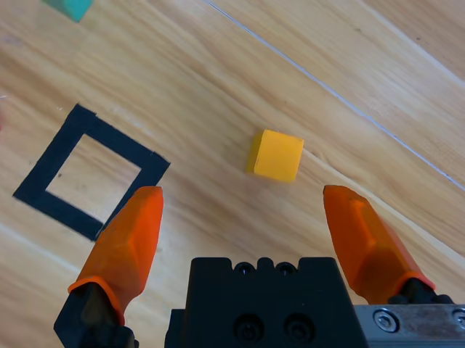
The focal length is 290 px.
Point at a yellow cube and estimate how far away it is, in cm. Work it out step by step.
Location: (275, 155)
Opposite edges: (268, 178), (281, 133)
Span in pixels = sqrt((281 - 268)^2 + (178 - 133)^2) = 47 px
True span ≈ 4.1 cm
Depth = focal length * true span / span in pixels = 290 * 4.1 / 47 = 25.3 cm
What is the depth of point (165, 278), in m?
0.275
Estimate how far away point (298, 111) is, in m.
0.292
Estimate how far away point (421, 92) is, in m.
0.309
